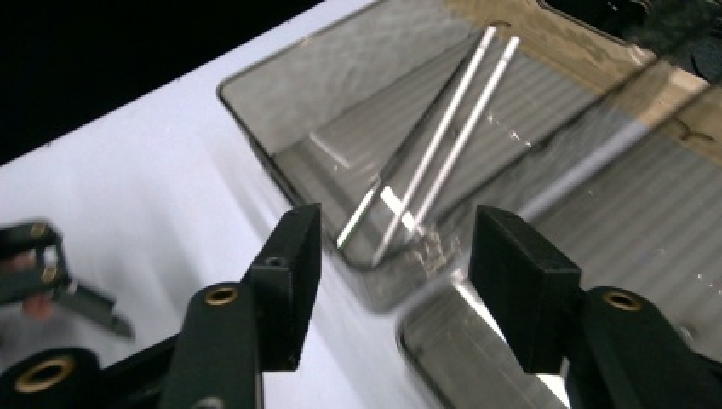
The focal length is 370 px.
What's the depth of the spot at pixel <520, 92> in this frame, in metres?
~0.290 m

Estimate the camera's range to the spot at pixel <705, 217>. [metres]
~0.220 m

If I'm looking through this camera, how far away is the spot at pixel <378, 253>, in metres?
~0.236 m

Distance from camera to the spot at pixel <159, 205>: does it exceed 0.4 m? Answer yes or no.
no

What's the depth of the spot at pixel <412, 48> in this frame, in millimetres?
~302 mm

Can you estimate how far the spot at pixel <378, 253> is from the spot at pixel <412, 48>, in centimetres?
~17.4 cm

